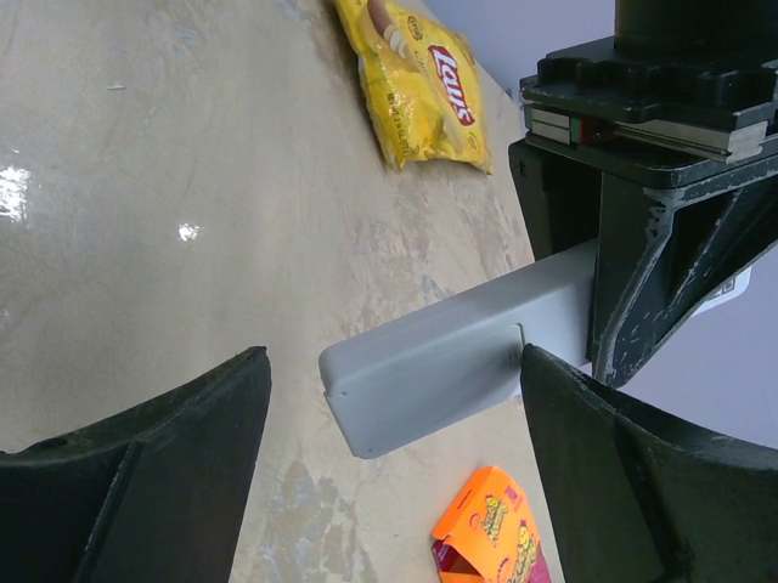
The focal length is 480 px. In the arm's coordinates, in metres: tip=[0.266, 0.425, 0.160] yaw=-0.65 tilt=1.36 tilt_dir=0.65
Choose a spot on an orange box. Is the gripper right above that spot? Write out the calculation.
Orange box: at (488, 537)
Spot straight below the gripper: (394, 356)
Error right in the image ≈ 0.263 m
Error up in the image ≈ -0.084 m
Image right, in the arm's axes = (cos(yaw), sin(yaw)) = (cos(-0.65), sin(-0.65)) = (0.796, -0.605)
Image up, in the arm's axes = (-sin(yaw), cos(yaw)) = (0.605, 0.796)
Move = error right * image right + error up * image up = 0.263 * (0.796, -0.605) + (-0.084) * (0.605, 0.796) = (0.159, -0.226) m
Target = tip + move = (0.266, 0.425) + (0.159, -0.226) = (0.425, 0.199) m
Length of the move = sqrt(0.159^2 + (-0.226)^2) = 0.276 m
Lined up (within 0.02 m)? 0.276 >= 0.02, so no
